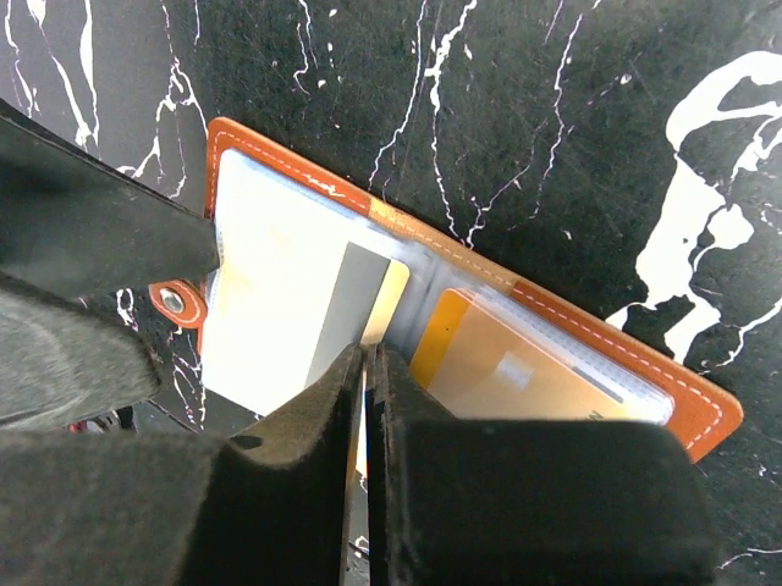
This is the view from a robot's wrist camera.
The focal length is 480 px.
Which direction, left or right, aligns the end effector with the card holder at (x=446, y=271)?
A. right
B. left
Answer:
A
